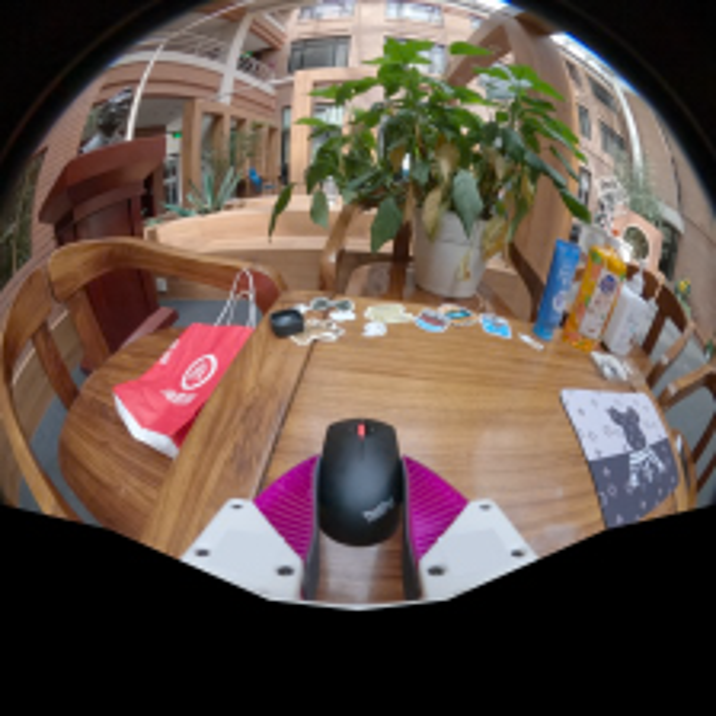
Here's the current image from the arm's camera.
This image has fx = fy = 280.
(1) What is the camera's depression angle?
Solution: approximately 38°
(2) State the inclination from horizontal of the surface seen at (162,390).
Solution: approximately 21°
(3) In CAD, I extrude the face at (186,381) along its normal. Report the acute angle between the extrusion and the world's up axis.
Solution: approximately 13°
